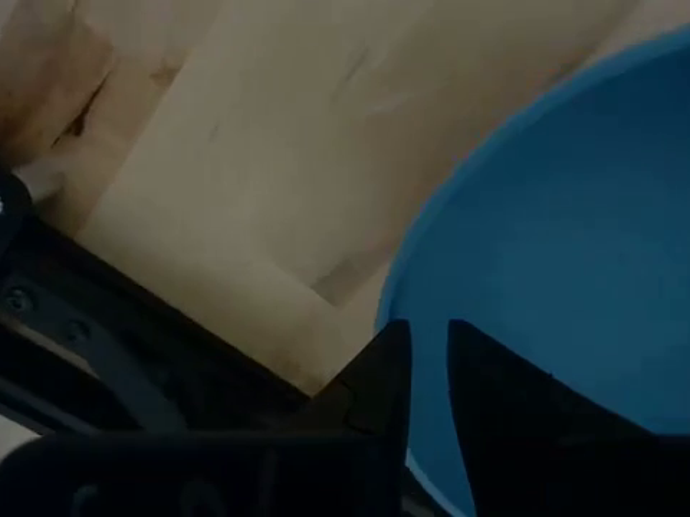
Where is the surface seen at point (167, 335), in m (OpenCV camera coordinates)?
(-0.062, 0.027, 0.171)

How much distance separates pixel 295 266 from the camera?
0.175 m

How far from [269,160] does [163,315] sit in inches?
2.78

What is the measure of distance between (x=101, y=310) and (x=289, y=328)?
6.5 centimetres

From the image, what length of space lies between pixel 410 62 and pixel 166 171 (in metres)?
0.088

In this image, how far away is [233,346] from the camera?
193mm

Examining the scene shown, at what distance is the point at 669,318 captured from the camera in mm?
148

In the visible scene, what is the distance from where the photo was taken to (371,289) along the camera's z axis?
0.177m

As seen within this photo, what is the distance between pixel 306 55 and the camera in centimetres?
14.2

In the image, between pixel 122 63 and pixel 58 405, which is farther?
pixel 58 405

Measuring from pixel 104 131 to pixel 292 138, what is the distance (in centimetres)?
6.1

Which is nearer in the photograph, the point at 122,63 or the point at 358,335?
the point at 122,63

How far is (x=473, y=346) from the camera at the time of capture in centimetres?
8.4

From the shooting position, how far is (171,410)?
0.160 metres

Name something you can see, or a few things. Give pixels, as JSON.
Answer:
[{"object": "blue bowl", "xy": [618, 259]}]

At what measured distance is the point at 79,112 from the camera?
0.515ft

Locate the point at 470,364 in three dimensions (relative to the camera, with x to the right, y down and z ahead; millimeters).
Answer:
(22, 19, 80)

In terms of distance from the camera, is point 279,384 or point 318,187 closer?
point 318,187
